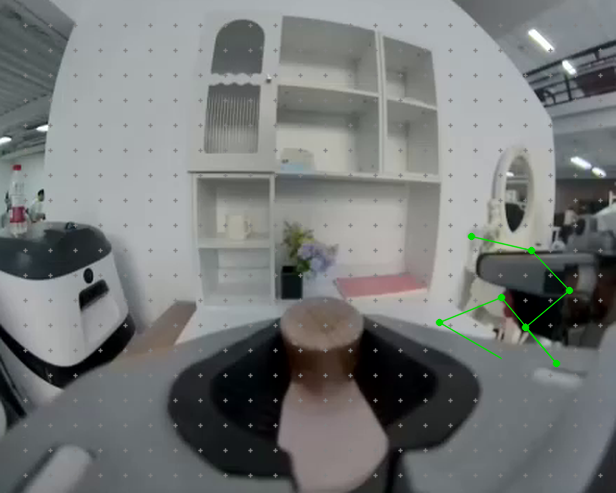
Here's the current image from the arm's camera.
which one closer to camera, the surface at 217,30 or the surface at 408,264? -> The surface at 217,30.
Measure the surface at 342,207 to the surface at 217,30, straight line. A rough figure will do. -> 0.94 meters.
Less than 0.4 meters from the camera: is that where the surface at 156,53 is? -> Nope.
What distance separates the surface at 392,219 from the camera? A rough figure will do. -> 1.08 meters.
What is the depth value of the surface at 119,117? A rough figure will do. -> 0.75 meters.
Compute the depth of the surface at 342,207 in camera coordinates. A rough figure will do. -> 1.03 meters.
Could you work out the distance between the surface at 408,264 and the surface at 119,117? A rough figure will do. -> 1.73 meters.
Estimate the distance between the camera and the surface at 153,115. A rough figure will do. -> 0.78 meters.
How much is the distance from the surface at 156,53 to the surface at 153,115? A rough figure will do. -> 0.36 meters.
